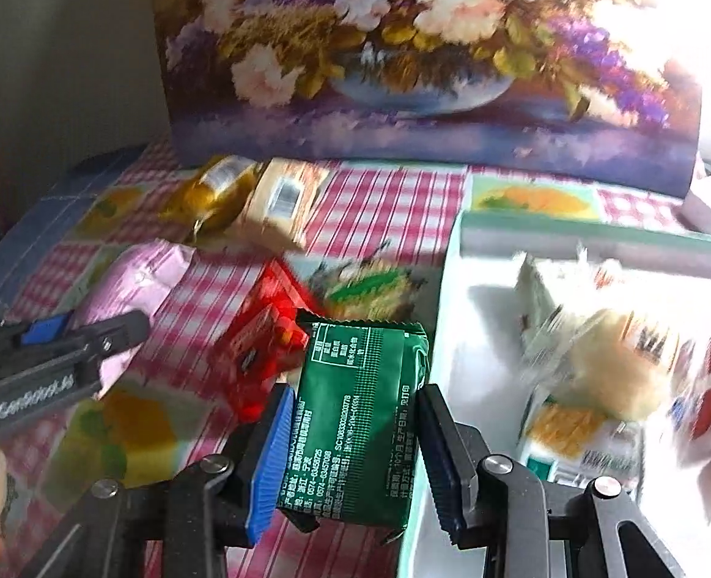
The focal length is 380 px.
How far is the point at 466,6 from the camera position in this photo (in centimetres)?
24.7

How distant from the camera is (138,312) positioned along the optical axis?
0.578 feet

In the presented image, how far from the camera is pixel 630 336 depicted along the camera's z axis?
0.130m

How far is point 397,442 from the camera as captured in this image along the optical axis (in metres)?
0.107

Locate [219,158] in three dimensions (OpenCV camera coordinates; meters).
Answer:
(-0.127, -0.123, 0.322)

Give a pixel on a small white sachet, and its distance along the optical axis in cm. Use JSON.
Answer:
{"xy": [540, 292], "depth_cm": 19.5}

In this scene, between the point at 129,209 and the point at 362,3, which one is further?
the point at 129,209

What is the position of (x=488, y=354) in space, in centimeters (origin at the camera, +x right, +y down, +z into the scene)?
(7.4, 3.6, 19.7)

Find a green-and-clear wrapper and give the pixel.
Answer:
(369,285)

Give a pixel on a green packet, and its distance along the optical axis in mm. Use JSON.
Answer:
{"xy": [360, 414], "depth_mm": 114}

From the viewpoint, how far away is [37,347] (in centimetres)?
10.2

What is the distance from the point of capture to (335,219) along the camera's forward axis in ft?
0.998

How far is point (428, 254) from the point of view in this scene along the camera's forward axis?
0.855 ft

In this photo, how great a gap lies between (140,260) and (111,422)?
0.118m

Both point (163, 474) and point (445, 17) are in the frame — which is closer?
point (163, 474)

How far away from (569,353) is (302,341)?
0.408 feet

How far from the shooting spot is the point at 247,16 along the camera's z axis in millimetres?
305

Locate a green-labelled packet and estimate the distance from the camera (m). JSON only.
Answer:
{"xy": [571, 444], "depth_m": 0.129}

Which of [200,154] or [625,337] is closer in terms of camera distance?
[625,337]

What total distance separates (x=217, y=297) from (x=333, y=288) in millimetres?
99

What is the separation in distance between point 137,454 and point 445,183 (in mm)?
317
